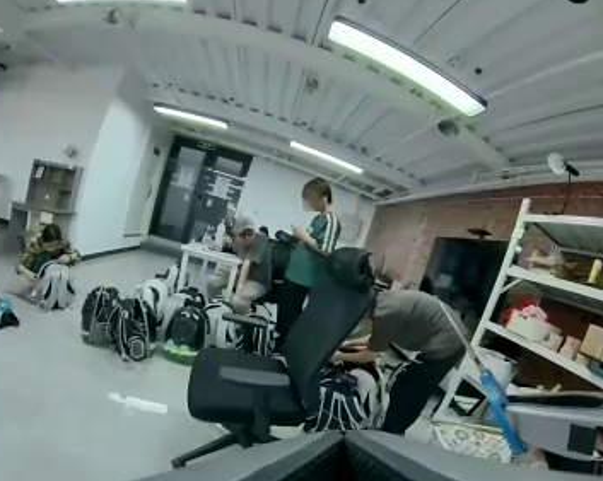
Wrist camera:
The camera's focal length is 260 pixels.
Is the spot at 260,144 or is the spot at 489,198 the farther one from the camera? spot at 260,144
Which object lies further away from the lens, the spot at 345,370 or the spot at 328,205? spot at 328,205
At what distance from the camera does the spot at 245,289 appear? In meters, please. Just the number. 2.4
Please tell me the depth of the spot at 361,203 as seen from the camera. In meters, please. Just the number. 5.4
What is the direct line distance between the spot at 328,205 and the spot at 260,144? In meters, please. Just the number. 3.1
